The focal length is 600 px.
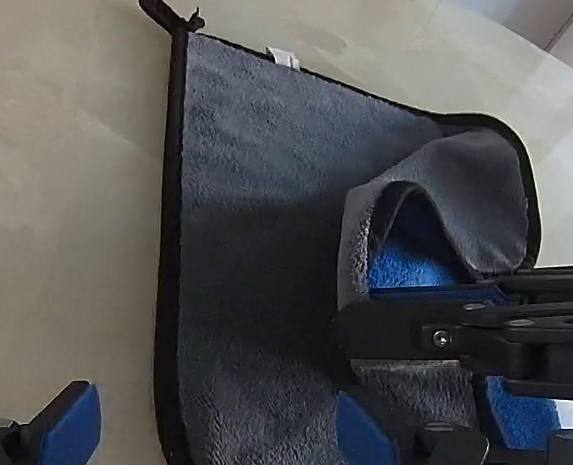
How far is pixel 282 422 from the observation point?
215 mm

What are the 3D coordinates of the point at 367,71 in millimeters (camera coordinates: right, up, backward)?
(62, 121, -441)

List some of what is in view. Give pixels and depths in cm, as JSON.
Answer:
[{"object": "grey towel", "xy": [256, 228], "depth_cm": 27.2}]

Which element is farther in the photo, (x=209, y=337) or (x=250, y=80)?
(x=250, y=80)

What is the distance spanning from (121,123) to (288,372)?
149 millimetres

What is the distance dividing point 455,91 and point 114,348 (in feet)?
1.279

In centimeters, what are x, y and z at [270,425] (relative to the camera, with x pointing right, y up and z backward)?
(-0.5, -7.0, -21.2)

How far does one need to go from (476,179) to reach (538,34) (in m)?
1.466

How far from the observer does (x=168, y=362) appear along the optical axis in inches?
8.31

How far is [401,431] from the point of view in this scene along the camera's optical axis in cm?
10.7

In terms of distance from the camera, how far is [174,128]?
29.1cm

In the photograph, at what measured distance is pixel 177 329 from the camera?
22.1 cm

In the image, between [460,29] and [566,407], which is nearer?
[566,407]

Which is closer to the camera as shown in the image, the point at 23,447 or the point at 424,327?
the point at 23,447

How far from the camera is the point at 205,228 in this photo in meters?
0.259

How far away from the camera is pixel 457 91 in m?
0.500

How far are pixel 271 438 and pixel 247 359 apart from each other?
0.033 metres

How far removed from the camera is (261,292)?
0.820ft
